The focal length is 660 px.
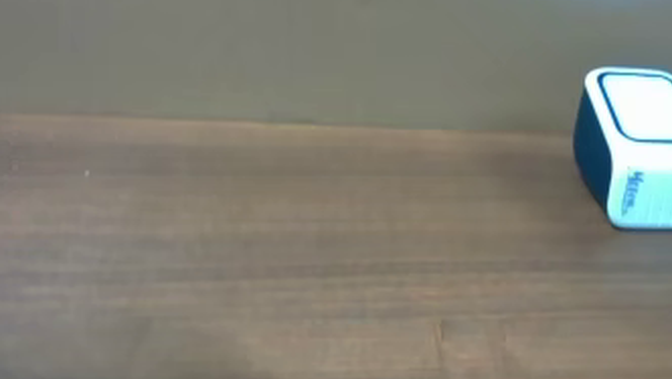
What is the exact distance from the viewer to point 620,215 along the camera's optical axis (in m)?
0.469

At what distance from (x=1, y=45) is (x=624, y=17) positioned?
53.7 cm

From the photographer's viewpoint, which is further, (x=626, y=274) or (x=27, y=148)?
(x=27, y=148)

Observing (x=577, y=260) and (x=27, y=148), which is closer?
(x=577, y=260)

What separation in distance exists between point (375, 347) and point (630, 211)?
9.24 inches

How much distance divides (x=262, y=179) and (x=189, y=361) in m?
0.205

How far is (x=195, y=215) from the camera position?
0.485 metres

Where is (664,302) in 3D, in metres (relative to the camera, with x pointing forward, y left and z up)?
(0.394, -0.212, -0.073)

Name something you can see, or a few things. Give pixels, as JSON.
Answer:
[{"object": "dark-edged window", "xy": [644, 104]}]

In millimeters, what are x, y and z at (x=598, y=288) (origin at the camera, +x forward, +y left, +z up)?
(408, -172, -65)

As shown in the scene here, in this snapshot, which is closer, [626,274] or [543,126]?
[626,274]

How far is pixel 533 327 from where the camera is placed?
376mm

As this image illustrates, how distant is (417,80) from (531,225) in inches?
7.66

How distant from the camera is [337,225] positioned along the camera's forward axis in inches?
18.69

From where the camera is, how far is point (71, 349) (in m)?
0.365

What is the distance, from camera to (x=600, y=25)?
0.573 metres

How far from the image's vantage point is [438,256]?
0.441 metres

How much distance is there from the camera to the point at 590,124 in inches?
19.89
